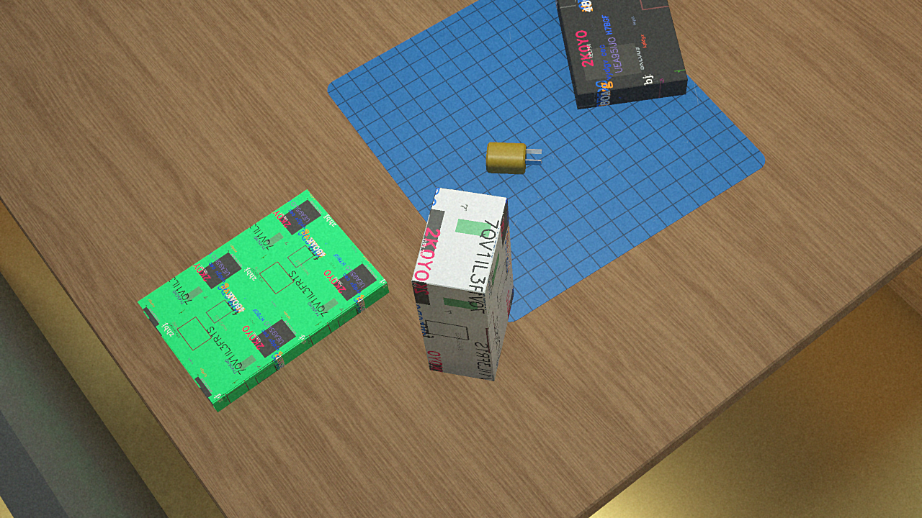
**Question:** Compute the depth of the book @ (263, 299) in camera coordinates. (in metres) Format: JSON
**Answer:** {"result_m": 1.30}

**Question:** Which has the lower depth value, the box @ (464, 283) or the charger @ (509, 157)? Format: JSON
**Answer:** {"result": "box"}

**Question:** How far does the spot at (141, 300) lie from the point of view of this shot? (in metres) Format: JSON
**Answer:** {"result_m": 1.31}

**Question:** I want to know how far the spot at (513, 88) is from the camera. (in metres) Format: JSON
**Answer:** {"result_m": 1.43}

**Question:** Depth estimate for the spot at (55, 31), please. (in metres) Format: JSON
**Answer:** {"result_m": 1.51}

**Question:** how about the spot at (360, 267), is it farther than 0.9 metres from the camera
Format: JSON
**Answer:** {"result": true}

**Question:** How far away from the viewer does the spot at (274, 285) sit? (in metres) Format: JSON
**Answer:** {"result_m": 1.31}

**Question:** Any idea how far the spot at (513, 88) is from the box @ (464, 283)? (in metres) Format: JSON
**Answer:** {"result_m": 0.38}

